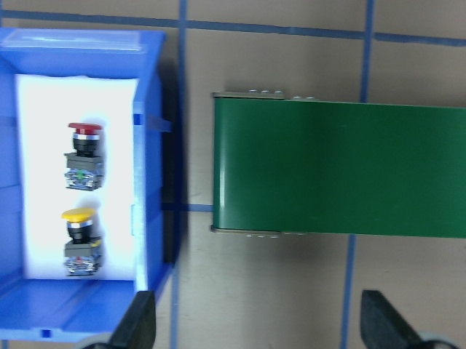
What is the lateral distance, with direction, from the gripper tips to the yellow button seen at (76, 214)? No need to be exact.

20 cm left

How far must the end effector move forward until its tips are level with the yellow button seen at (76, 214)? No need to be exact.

24 cm

